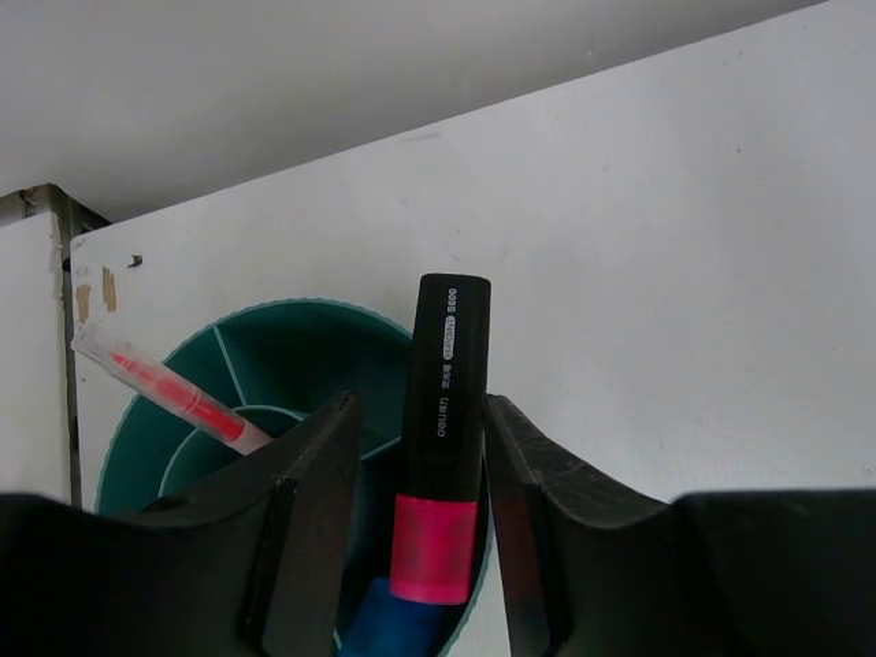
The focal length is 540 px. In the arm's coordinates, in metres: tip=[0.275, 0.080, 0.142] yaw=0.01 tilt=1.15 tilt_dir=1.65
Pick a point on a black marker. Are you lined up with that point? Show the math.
Black marker: pixel (442, 431)
Spot straight below the gripper: (434, 405)
Error right in the image ≈ 0.003 m
Error up in the image ≈ -0.008 m
Image right, in the arm's axes = (cos(yaw), sin(yaw)) = (cos(0.01), sin(0.01)) = (1.000, 0.010)
Image up, in the arm's axes = (-sin(yaw), cos(yaw)) = (-0.010, 1.000)
Move = error right × image right + error up × image up = 0.003 × (1.000, 0.010) + (-0.008) × (-0.010, 1.000) = (0.003, -0.008) m
Target = tip + move = (0.275, 0.080) + (0.003, -0.008) = (0.278, 0.072) m
Length of the move = √(0.003² + (-0.008)²) = 0.009 m
Lined up (within 0.02 m)? 0.009 < 0.02, so yes
